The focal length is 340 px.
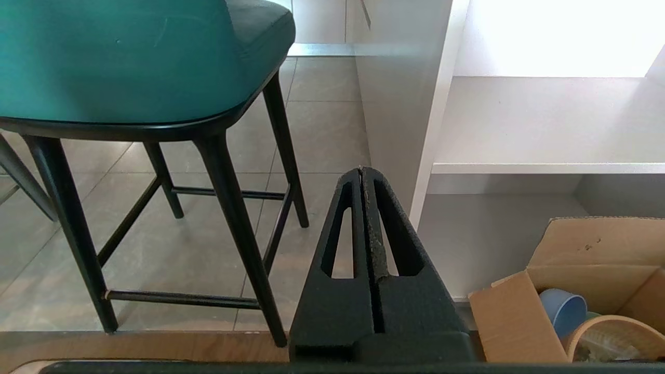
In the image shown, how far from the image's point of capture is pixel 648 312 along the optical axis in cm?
62.0

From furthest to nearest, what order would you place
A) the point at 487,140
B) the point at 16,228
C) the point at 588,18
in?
the point at 16,228
the point at 588,18
the point at 487,140

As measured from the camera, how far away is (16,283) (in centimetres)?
85.8

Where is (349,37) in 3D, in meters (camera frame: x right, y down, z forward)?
(0.097, -0.949, 2.088)

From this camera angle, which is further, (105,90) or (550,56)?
(550,56)

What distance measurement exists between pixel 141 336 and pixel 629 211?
1.146 metres

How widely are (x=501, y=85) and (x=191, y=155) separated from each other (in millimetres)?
1117

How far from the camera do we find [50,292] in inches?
32.93

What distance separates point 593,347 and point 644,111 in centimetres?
42.5

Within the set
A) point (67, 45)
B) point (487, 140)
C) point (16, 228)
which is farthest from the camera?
point (16, 228)

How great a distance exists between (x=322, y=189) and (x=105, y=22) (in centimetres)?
87.1

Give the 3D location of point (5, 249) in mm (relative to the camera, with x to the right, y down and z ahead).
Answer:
(-946, 174, 946)

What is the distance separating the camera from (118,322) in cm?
77.4

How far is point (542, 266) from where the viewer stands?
2.041 feet

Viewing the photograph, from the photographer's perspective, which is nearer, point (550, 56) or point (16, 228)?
point (550, 56)

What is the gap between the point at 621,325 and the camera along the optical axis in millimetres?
560

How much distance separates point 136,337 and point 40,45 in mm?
662

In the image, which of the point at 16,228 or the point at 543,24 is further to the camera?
the point at 16,228

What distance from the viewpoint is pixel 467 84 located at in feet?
2.229

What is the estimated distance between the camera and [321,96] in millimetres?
1724

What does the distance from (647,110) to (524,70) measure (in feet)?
0.738

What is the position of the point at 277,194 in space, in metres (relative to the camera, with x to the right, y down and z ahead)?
(-0.158, 0.015, 0.921)

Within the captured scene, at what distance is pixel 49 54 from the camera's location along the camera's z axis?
329 millimetres
